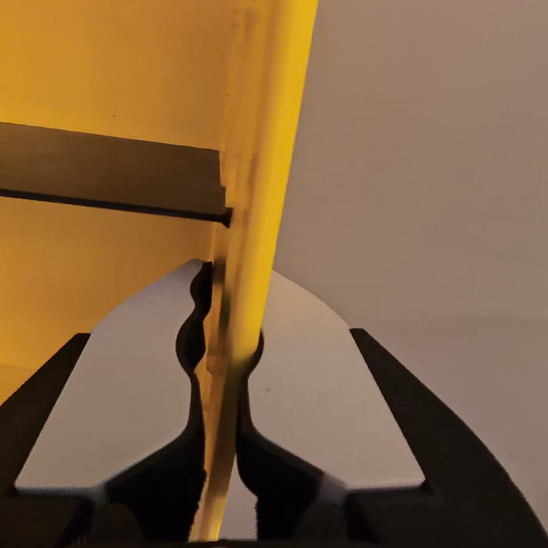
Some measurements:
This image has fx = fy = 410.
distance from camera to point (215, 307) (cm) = 13.3
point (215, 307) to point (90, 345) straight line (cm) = 5.1
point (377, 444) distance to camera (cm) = 7.2
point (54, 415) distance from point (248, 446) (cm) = 3.6
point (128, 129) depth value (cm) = 15.9
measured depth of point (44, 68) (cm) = 14.7
